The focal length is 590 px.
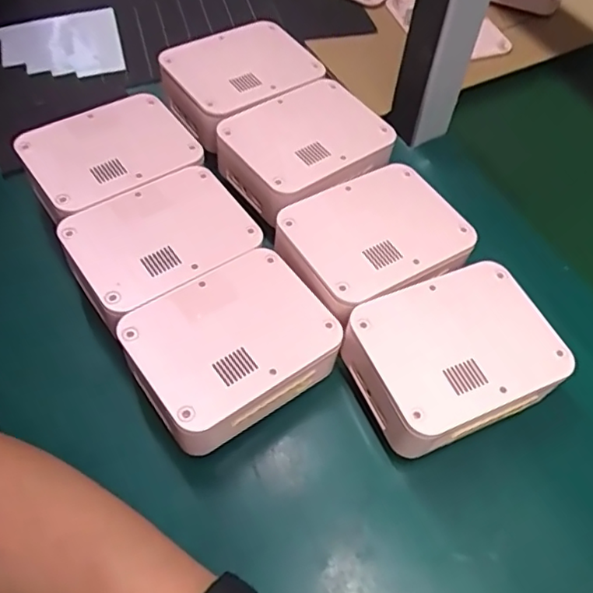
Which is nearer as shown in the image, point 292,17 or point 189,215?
point 189,215

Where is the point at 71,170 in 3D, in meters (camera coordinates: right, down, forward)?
(-0.177, -0.099, 0.461)

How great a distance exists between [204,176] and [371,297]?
17.4 centimetres

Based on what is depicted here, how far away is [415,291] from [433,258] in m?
0.03

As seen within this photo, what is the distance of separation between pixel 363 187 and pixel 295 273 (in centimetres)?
9.1

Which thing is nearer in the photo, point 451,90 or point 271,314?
point 271,314

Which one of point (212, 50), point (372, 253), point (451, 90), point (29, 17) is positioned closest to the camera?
point (372, 253)

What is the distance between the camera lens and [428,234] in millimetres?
431

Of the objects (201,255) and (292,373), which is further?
(201,255)

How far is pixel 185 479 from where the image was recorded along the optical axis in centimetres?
42.8

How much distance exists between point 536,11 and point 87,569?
2.200ft

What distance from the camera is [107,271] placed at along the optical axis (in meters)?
0.40

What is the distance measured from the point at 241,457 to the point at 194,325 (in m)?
0.11

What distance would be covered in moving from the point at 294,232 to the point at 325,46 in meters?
0.29

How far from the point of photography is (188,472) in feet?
1.41

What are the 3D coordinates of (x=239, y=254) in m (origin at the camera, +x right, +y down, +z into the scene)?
(-0.042, -0.030, 0.426)

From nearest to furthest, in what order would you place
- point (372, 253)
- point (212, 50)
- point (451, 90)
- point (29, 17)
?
point (372, 253) < point (451, 90) < point (212, 50) < point (29, 17)

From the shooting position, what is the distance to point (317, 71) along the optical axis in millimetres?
530

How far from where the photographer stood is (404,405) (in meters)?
0.35

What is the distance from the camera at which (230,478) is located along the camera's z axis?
427 mm

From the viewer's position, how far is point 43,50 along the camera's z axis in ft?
2.11

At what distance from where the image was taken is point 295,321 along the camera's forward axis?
0.40 meters

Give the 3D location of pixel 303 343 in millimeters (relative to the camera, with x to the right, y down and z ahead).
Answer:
(4, 31, 386)
